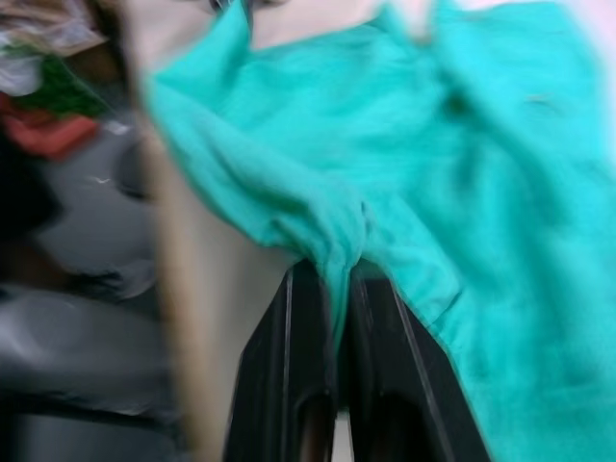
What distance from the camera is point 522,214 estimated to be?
0.517 feet

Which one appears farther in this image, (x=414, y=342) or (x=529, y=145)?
(x=529, y=145)

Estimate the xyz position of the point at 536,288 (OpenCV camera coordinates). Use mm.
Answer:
(82, 21, 134)

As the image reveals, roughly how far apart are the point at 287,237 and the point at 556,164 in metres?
0.146

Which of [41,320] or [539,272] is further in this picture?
[41,320]

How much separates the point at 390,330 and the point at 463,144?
0.152 meters

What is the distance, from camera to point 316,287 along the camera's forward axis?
0.073m

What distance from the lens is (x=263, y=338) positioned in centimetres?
6.6

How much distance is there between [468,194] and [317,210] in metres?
0.104

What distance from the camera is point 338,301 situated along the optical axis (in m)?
0.078

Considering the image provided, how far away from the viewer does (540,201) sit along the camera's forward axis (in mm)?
159

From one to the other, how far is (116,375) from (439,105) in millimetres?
369

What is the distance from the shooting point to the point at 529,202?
0.526ft

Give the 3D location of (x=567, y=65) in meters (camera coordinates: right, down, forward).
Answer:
(0.161, -0.101, 0.230)

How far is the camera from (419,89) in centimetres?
21.5

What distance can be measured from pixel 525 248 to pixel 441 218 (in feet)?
0.110

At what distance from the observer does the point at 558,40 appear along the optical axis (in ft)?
0.799

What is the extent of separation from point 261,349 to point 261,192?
0.046 metres

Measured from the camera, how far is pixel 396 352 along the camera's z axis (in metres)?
0.063

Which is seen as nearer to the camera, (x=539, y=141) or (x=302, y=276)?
(x=302, y=276)

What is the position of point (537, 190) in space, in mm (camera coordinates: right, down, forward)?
(100, -17, 163)

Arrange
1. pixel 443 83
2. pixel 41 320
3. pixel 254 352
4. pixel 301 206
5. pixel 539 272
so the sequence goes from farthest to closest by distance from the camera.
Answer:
pixel 41 320, pixel 443 83, pixel 539 272, pixel 301 206, pixel 254 352

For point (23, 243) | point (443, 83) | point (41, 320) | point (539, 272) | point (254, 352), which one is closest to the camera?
point (254, 352)
